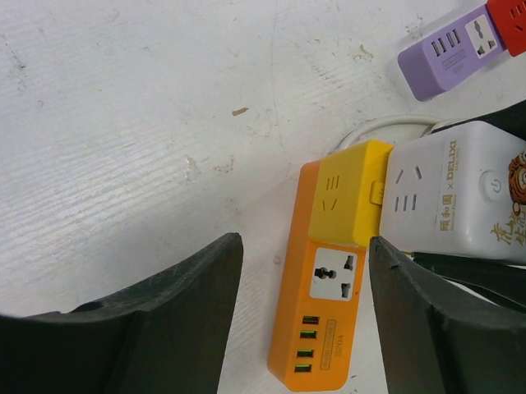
Prompt: Trimming the picture strip by strip from its bottom, does the adapter @ (465, 208) survive longer than the purple power strip @ (458, 49)?
Response: No.

Prompt: Treated as a south-up map, would the adapter @ (465, 208) lie to the north of the purple power strip @ (458, 49)?
Response: Yes.

